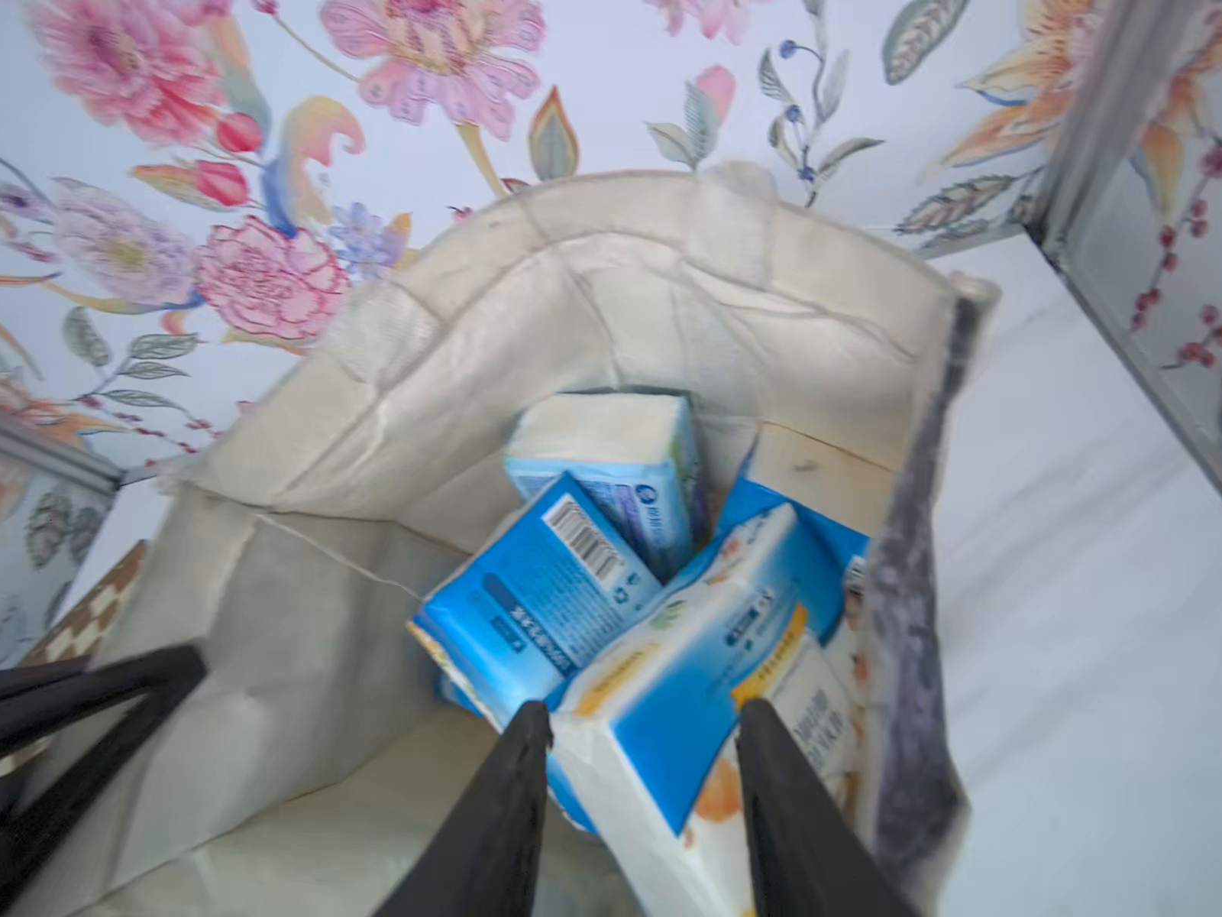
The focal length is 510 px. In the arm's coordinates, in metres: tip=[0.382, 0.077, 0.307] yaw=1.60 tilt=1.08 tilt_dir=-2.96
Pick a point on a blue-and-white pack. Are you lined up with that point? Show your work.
Blue-and-white pack: at (686, 658)
Spot straight below the gripper: (721, 768)
Offset right in the image ≈ -0.009 m
Offset up in the image ≈ 0.031 m
Image right, in the arm's axes = (cos(yaw), sin(yaw)) = (cos(1.60), sin(1.60)) = (-0.029, 1.000)
Image up, in the arm's axes = (-sin(yaw), cos(yaw)) = (-1.000, -0.029)
Move = offset right · image right + offset up · image up = -0.009 · (-0.029, 1.000) + 0.031 · (-1.000, -0.029) = (-0.031, -0.010) m
Target = tip + move = (0.382, 0.077) + (-0.031, -0.010) = (0.351, 0.067) m
Distance to move = √((-0.031)² + (-0.010)²) = 0.033 m
Lined up (within 0.02 m)? 0.033 ≥ 0.02, so no
